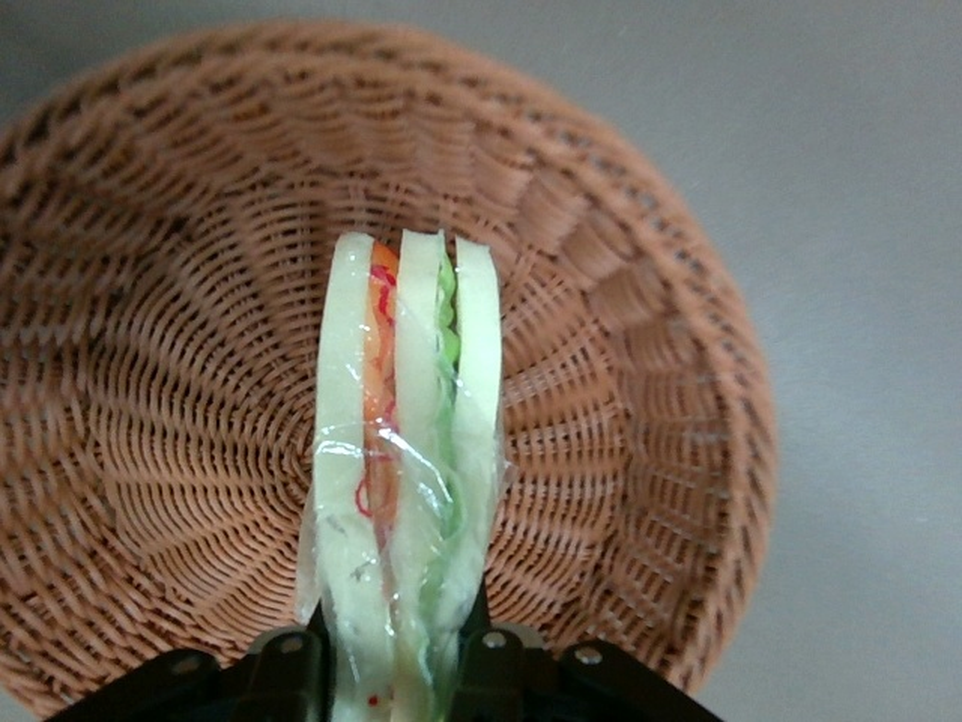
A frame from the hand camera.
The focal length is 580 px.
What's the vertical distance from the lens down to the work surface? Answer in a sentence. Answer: It's 23.4 cm up.
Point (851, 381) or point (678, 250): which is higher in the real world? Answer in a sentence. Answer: Point (678, 250) is higher.
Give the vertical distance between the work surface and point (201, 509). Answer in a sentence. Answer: It's 1.7 cm up.
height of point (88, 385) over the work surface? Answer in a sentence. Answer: Its height is 1.5 cm.
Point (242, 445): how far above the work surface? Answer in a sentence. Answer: Its height is 1.6 cm.
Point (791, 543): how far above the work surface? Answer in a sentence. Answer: It's 0.0 cm up.
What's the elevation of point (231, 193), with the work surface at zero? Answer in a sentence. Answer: Its height is 1.6 cm.
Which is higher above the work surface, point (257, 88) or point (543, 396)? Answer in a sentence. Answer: Point (257, 88) is higher.
